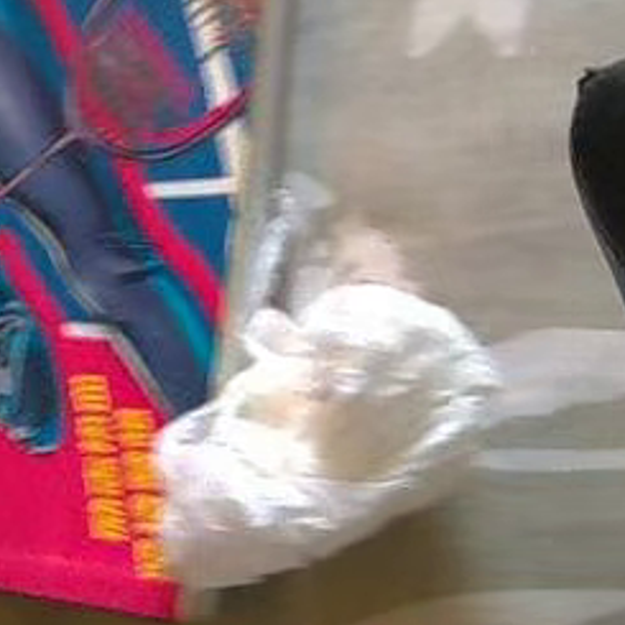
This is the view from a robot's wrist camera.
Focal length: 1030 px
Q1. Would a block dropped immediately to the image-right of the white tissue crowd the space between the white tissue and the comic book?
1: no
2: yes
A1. 1

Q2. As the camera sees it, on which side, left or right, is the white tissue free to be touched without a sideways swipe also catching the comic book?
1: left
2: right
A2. 2

